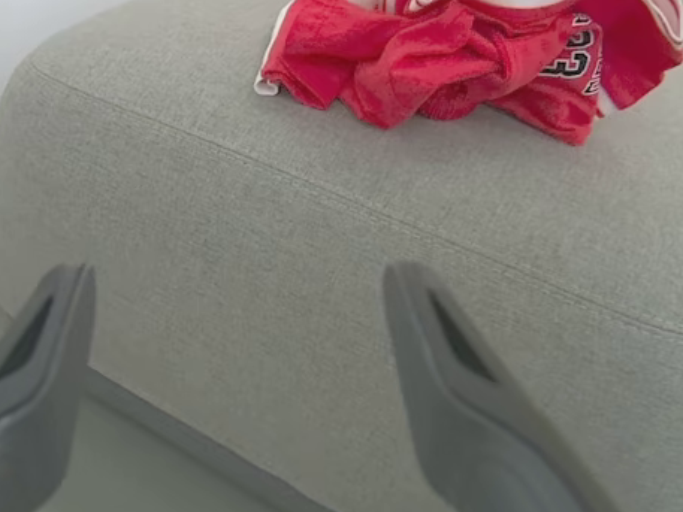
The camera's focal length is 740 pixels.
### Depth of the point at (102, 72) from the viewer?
47.6 centimeters

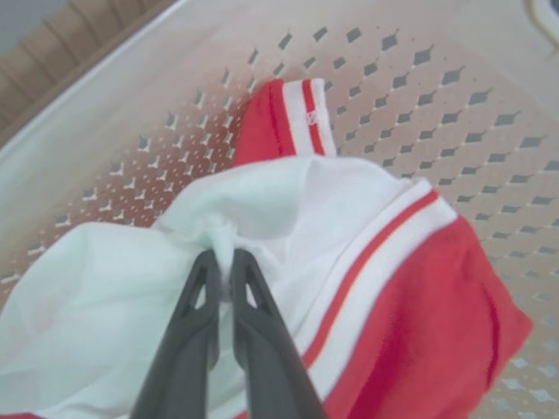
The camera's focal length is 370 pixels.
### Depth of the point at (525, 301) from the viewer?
16.5 centimeters

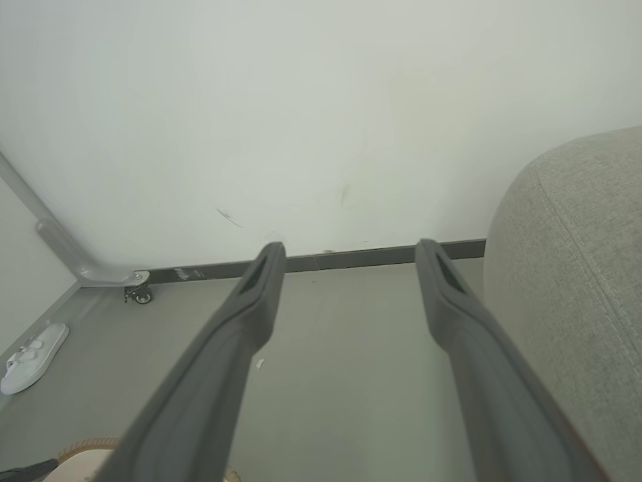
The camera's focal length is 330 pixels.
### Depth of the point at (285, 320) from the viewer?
67.7 centimeters

